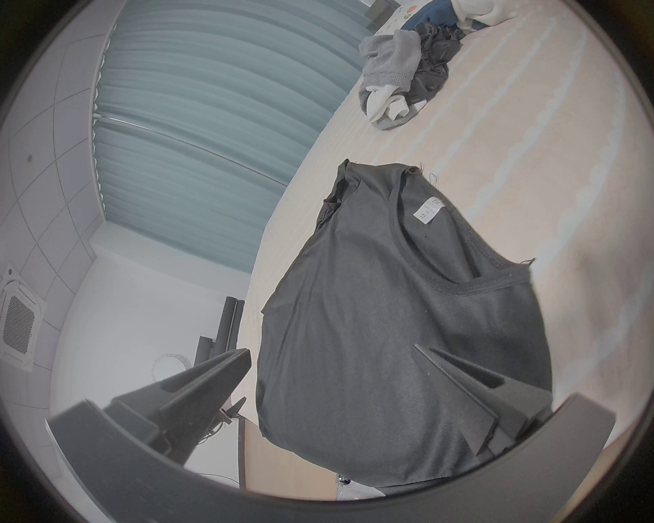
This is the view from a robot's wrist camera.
<question>The point at (280, 197) further away than the point at (379, 125)? Yes or no?</question>
<answer>yes</answer>
<question>How far into the scene is the point at (369, 203), counting from the camera?</question>
<answer>roughly 26.2 cm</answer>
<question>How far does the point at (264, 198) sit from the point at (369, 203)?</question>
<answer>roughly 171.4 cm</answer>
<question>In three-dimensional space, how far apart are the point at (413, 158) and the point at (379, 125)?</question>
<answer>roughly 15.2 cm</answer>
<question>How far is the point at (347, 414) to the point at (280, 197)?</question>
<answer>roughly 183.1 cm</answer>
<question>What's the distance to the point at (264, 198) from the camera position?</question>
<answer>roughly 171.6 cm</answer>
<question>Ranking the point at (413, 158) and the point at (347, 414) by distance from the camera, which comes out farther?</question>
<answer>the point at (413, 158)</answer>
